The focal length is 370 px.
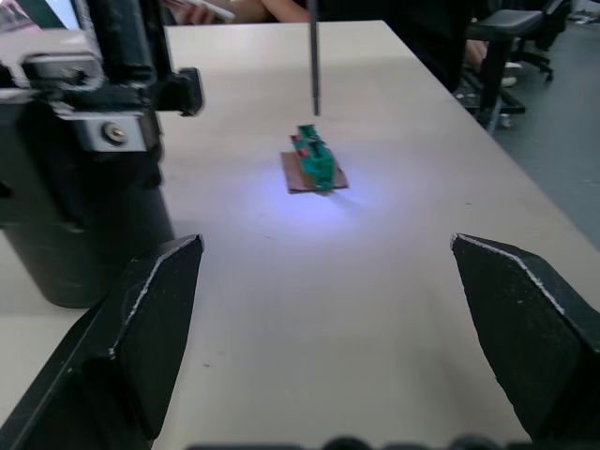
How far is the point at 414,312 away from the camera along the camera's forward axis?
0.112 m

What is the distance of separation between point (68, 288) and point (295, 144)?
0.119 metres

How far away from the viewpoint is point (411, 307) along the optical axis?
0.113 meters

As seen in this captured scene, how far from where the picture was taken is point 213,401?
0.299 ft

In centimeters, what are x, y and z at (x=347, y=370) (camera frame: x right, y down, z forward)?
(1.3, 3.9, 9.8)

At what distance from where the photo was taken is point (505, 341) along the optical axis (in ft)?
0.247

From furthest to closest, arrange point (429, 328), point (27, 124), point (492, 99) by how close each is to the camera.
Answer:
point (492, 99) > point (429, 328) > point (27, 124)

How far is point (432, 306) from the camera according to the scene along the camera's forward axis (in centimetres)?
11.3

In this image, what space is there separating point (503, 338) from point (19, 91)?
120mm

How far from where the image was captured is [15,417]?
51 mm

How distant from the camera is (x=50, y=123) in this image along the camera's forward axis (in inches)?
3.31

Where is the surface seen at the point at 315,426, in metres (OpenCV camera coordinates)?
(0.004, 0.047, 0.086)

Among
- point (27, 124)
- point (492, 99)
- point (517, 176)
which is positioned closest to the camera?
point (27, 124)

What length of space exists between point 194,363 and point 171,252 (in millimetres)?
37

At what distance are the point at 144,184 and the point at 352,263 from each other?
0.239 ft

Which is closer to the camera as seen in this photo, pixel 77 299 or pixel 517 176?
pixel 77 299

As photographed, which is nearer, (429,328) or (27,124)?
(27,124)

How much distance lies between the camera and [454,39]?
2.653 ft

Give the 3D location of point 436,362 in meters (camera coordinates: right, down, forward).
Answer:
(0.036, 0.036, 0.097)

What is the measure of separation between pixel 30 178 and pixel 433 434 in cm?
10.9

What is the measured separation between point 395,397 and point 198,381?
0.165 feet

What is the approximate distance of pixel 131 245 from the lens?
117 mm

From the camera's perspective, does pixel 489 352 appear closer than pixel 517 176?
Yes
